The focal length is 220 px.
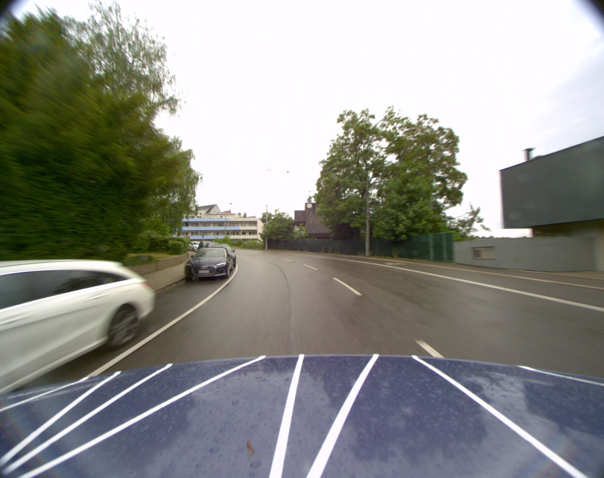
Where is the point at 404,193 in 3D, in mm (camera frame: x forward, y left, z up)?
(17552, -8123, 3587)

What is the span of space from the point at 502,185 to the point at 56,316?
59.5 ft

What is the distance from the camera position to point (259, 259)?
20.6 m

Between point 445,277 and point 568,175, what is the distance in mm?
8013

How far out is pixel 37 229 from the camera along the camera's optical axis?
542 cm

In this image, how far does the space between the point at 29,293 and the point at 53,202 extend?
4.72 m

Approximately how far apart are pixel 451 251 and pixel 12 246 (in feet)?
56.8

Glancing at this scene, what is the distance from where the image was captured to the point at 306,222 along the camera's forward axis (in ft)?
129

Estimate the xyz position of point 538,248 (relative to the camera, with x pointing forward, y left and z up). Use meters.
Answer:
(9.89, -10.64, -0.46)

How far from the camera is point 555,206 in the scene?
10.7 meters

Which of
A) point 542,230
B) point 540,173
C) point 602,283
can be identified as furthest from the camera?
point 542,230

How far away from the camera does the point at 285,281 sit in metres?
9.51

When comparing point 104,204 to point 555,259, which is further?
point 555,259

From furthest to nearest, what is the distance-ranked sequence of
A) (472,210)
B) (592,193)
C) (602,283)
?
(472,210)
(592,193)
(602,283)

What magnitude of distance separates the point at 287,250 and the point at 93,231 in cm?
2849

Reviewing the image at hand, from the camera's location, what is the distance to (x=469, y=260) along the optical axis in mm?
11502

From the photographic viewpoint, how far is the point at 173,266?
13.2m

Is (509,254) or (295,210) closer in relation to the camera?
(509,254)

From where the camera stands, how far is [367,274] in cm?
1055

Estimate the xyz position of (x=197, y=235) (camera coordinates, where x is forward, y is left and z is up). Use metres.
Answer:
(68.15, 32.43, 0.93)

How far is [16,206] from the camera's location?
196 inches

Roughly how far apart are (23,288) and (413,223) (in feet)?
63.9

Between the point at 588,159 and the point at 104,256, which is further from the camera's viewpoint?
the point at 588,159
